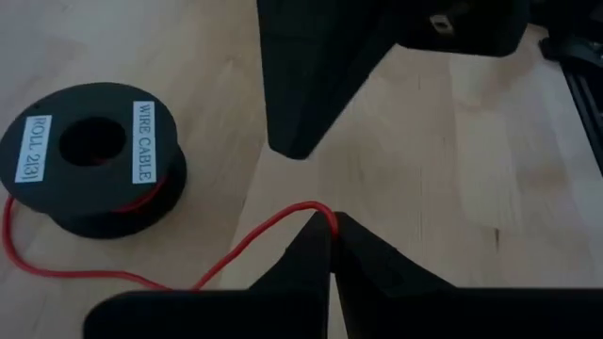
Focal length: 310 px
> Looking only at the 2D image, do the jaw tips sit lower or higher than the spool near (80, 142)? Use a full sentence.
The jaw tips are lower in the 2D image.
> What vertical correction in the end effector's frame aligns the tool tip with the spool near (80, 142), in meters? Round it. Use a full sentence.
The up/down offset of the spool near (80, 142) from the tool axis, in the end effector's frame, is 0.02 meters up.
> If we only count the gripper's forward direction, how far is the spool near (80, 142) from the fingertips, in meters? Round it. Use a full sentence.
Ignoring sideways offset, the spool near (80, 142) is ahead of the fingertips along the tool axis by 0.04 meters.
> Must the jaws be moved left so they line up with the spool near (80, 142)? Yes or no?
yes
